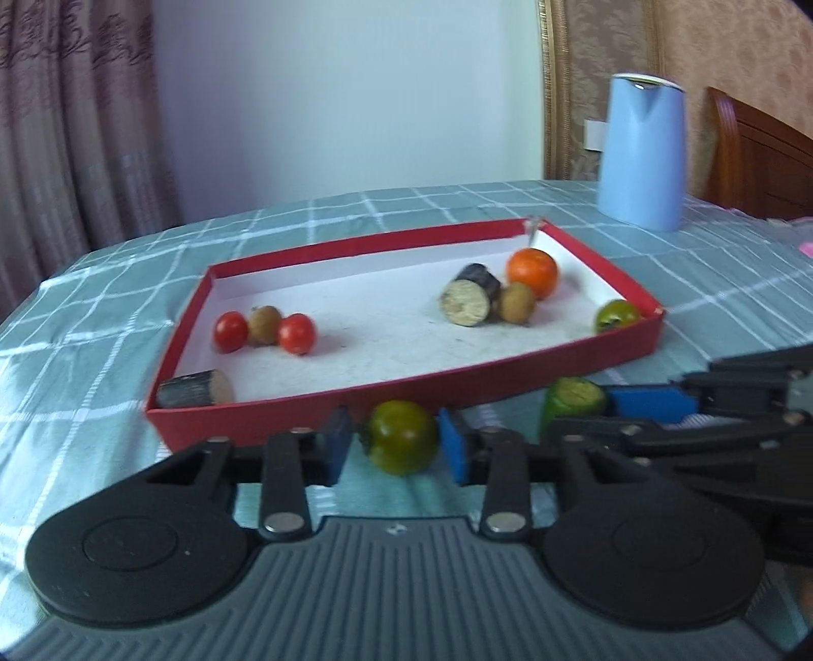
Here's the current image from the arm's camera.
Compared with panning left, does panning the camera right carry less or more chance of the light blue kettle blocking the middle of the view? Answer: more
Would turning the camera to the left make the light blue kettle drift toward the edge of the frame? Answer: yes
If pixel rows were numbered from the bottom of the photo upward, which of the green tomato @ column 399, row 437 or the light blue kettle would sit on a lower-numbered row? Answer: the green tomato
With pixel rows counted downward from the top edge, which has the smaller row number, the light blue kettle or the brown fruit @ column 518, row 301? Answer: the light blue kettle
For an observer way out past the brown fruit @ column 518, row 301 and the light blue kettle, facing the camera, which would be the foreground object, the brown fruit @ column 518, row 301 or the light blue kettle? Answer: the light blue kettle
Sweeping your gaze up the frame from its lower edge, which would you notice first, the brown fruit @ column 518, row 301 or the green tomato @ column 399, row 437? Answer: the green tomato
